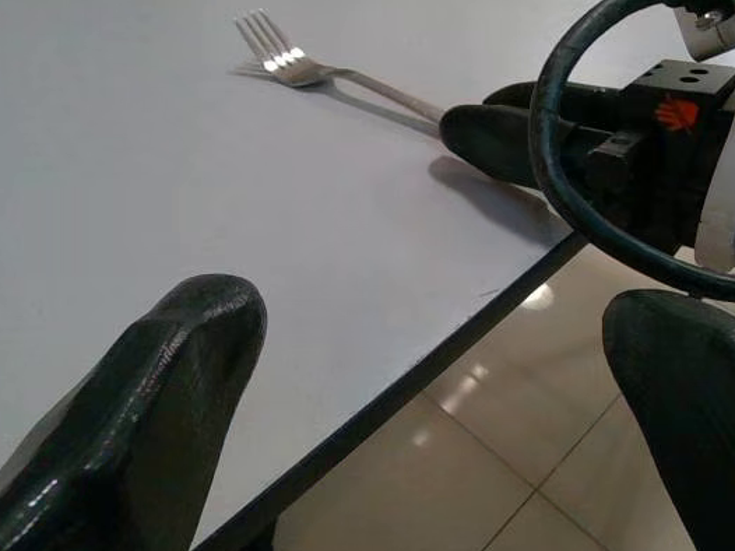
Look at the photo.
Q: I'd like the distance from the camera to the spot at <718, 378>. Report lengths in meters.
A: 0.07 meters.
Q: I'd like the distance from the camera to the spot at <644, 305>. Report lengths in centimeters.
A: 9 centimeters.
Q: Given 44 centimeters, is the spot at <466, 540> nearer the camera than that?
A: No.
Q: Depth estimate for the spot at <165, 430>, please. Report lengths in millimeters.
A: 69 millimeters.
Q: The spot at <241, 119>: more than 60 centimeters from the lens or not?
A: No.
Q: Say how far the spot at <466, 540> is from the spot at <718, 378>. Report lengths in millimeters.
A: 841 millimeters.
